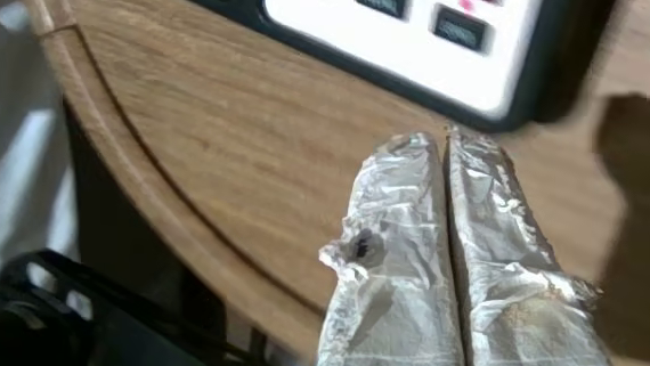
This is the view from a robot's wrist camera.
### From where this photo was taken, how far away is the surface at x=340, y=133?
9.2 inches

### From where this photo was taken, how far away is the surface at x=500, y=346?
3.2 inches

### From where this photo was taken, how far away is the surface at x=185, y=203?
11.2 inches

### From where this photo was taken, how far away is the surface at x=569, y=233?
7.7 inches

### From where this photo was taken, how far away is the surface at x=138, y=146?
11.3 inches

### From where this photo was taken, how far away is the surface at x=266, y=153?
10.0 inches

